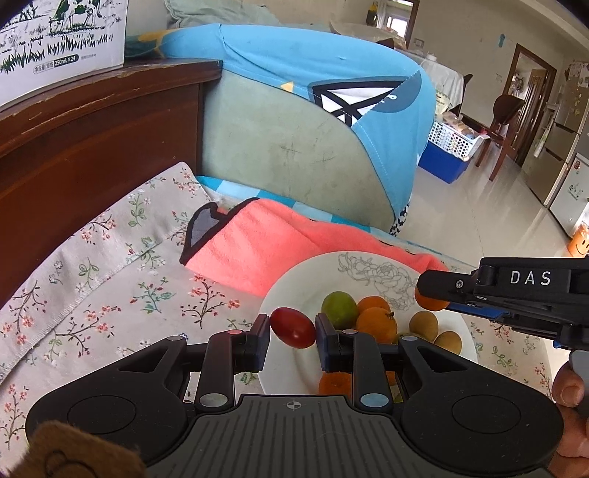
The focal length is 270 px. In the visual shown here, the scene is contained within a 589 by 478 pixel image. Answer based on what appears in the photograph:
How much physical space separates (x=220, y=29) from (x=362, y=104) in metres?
0.239

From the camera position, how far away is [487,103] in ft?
9.876

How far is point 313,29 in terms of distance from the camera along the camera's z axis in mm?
957

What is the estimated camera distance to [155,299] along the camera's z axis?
0.221 meters

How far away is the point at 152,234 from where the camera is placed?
273mm

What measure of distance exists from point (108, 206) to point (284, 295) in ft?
0.728

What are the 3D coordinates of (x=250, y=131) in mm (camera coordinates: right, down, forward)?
(-63, -176, 363)

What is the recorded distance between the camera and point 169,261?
26.1cm

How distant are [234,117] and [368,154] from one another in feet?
0.650

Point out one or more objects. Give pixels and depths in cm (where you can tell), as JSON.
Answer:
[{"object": "pink towel", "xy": [265, 246], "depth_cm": 26.3}, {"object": "milk carton box", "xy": [55, 40]}, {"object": "red cherry tomato", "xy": [293, 327], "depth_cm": 13.6}, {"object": "floral cloth", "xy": [110, 279], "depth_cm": 22.7}, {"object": "blue cover", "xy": [331, 92], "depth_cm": 29.0}, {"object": "rose drawing", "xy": [381, 273], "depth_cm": 26.9}]

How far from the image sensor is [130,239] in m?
0.250

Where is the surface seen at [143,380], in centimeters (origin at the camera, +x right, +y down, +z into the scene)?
(-4.2, 3.5, 6.3)

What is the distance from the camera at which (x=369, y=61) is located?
0.255m

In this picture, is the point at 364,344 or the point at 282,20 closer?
the point at 364,344

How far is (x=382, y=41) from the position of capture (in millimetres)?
1387

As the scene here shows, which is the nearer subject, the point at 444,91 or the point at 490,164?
the point at 444,91

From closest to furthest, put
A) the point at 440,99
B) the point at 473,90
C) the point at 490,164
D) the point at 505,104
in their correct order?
1. the point at 440,99
2. the point at 505,104
3. the point at 490,164
4. the point at 473,90

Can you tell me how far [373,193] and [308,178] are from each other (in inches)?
3.64
